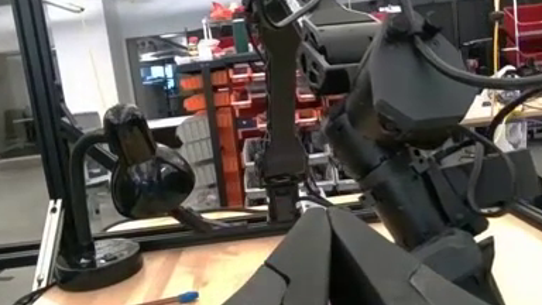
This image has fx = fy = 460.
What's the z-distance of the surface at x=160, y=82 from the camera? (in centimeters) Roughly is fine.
about 490 cm
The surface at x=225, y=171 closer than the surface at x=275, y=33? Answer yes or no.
no
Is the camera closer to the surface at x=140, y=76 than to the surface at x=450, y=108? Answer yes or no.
no
